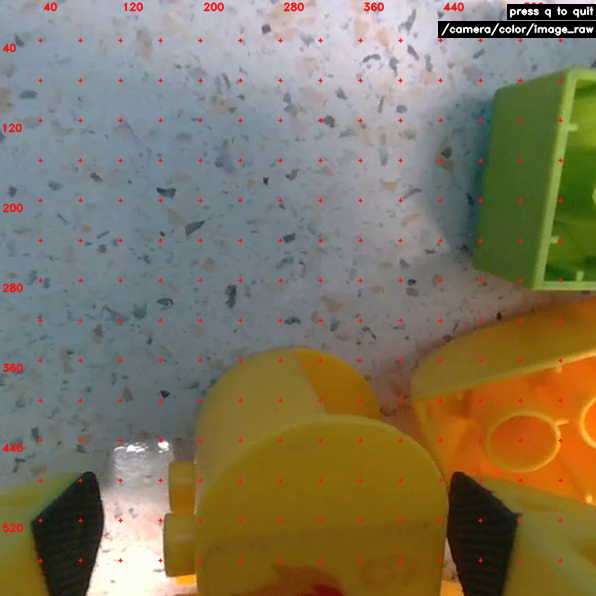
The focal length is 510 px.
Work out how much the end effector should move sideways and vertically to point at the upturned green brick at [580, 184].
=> 0.047 m to the right; 0.055 m up
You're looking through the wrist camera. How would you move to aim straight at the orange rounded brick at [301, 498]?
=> 0.004 m to the right; 0.017 m up
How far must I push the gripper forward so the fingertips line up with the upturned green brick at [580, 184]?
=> around 0.013 m
